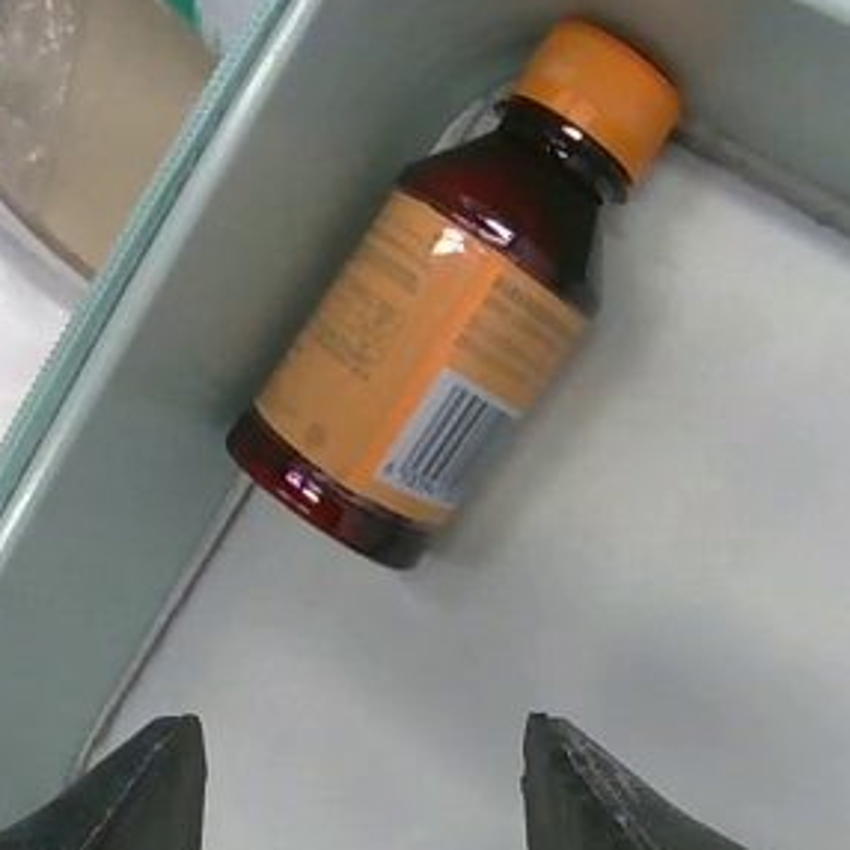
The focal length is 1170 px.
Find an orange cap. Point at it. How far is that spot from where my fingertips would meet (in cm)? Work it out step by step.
Where the fingertips would meet: at (357, 744), depth ≈ 14.9 cm
Orange cap: at (598, 93), depth ≈ 20.1 cm
Ahead = object depth - fingertip depth = 20.1 - 14.9 = 5.2 cm
Right of the fingertips ≈ 4.1 cm
Down from the fingertips ≈ -10.6 cm
Distance = √(ahead² + right² + down²) = √(5.2² + 4.1² + (-10.6)²) = 12.5 cm
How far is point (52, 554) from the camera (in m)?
0.208
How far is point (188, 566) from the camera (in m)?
0.260
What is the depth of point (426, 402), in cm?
20.6
